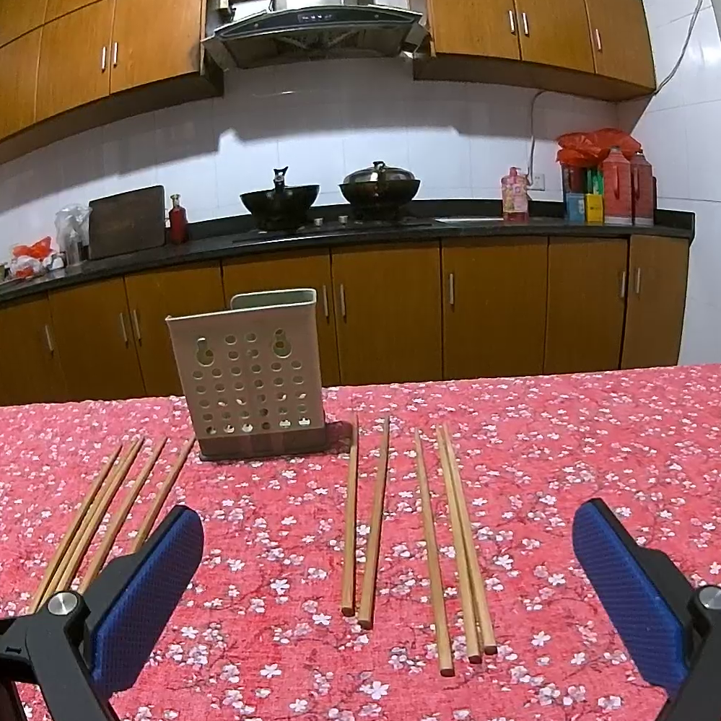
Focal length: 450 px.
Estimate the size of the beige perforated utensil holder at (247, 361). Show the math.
True size ≈ 15.5 cm
Edges: (240, 294), (255, 456)
Apparent size = √((255 - 240)² + (456 - 294)²) = 163 px
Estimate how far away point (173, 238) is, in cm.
178.1
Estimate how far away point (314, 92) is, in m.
1.699
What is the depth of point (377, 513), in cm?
31.5
